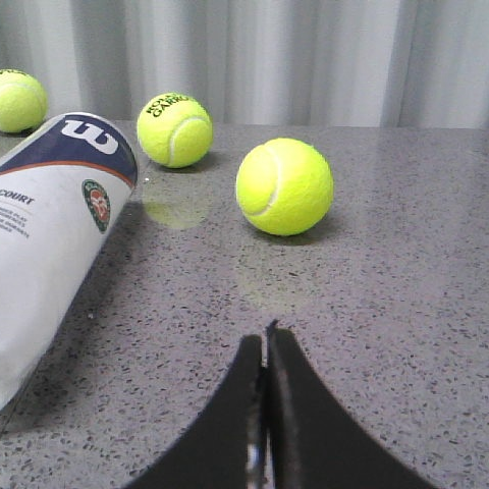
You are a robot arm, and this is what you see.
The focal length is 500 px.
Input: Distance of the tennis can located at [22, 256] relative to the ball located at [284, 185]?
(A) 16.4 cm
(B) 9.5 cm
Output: A
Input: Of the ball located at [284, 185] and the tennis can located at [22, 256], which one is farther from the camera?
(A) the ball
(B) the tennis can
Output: A
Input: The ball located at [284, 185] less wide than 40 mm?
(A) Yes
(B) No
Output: B
